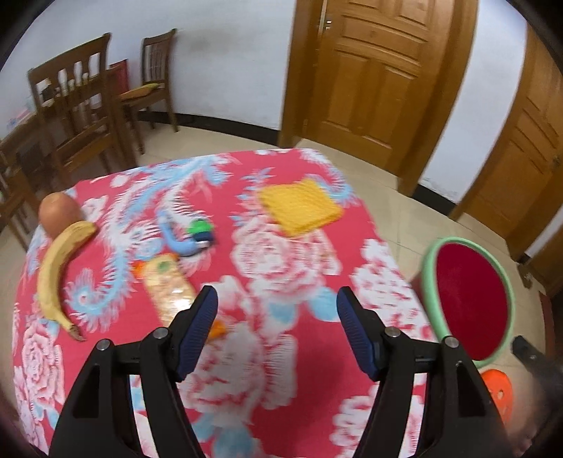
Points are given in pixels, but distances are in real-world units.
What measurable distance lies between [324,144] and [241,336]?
62.48 inches

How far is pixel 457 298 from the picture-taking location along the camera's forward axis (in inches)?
14.18

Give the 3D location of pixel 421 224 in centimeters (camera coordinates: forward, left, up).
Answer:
(110.4, -84.9, 5.5)

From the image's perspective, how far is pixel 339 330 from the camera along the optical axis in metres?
0.183

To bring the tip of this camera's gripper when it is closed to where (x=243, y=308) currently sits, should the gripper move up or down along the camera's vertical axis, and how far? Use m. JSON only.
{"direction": "down", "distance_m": 0.034}

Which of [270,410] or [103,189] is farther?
[103,189]

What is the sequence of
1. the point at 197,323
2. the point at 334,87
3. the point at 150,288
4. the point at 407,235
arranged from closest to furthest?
the point at 197,323 < the point at 150,288 < the point at 407,235 < the point at 334,87

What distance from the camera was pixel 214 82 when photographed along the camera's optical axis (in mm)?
1227

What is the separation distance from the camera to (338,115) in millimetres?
1311

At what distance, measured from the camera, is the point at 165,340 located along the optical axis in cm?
6.6

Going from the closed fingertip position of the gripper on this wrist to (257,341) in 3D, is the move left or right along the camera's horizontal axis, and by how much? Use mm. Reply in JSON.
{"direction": "left", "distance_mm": 19}

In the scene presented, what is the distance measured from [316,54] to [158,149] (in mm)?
1311

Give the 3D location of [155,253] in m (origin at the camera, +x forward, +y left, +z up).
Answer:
(0.214, 0.140, -0.022)

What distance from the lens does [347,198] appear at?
1.001 ft

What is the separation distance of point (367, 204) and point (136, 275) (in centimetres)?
117.7

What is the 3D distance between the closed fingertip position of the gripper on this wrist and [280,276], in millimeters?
85

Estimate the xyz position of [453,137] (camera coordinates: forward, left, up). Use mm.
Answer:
(848, -989, 547)

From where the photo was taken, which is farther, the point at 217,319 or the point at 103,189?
the point at 103,189

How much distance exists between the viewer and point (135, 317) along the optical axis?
165mm

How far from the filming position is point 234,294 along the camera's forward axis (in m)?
0.197

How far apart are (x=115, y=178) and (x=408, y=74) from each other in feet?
4.918

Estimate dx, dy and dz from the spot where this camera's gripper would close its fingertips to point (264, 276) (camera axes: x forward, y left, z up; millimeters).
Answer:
(83, 15, -7)

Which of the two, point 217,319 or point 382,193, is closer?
point 217,319

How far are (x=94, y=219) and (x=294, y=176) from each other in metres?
0.316

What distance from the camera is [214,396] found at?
0.134 metres

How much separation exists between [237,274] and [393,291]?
0.171 metres

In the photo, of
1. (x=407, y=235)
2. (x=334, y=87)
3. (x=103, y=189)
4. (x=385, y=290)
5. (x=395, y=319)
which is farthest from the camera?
(x=334, y=87)
